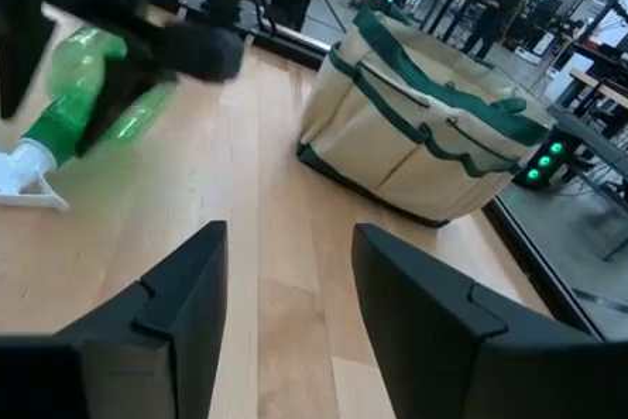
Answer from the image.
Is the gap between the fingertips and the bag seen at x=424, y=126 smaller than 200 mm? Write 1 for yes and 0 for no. 0
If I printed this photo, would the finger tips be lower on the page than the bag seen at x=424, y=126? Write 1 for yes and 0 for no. 1
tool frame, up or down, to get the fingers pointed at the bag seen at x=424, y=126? down
